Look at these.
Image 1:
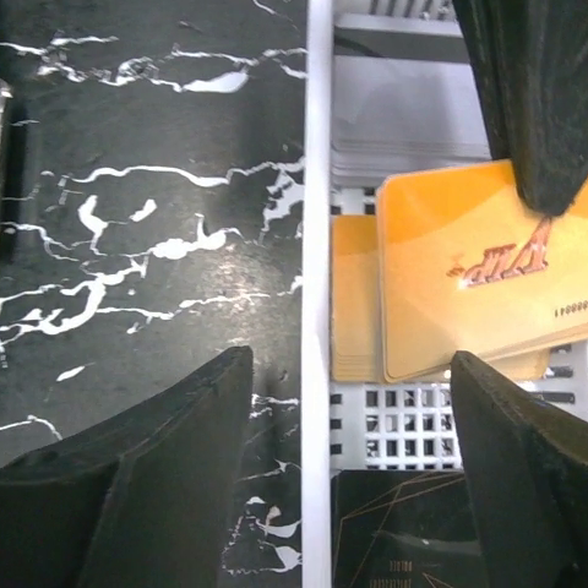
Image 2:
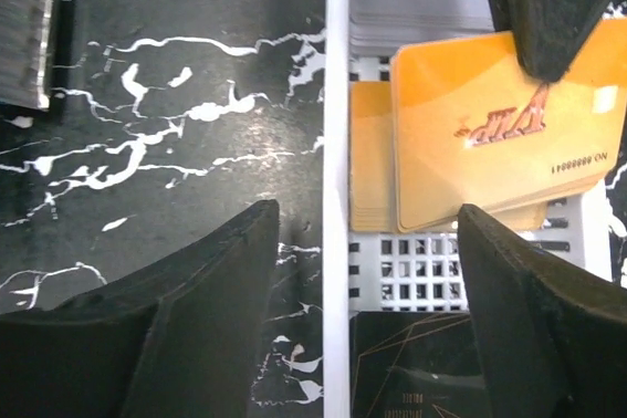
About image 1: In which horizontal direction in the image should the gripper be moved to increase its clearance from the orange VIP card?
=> Left.
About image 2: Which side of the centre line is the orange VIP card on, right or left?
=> Right.
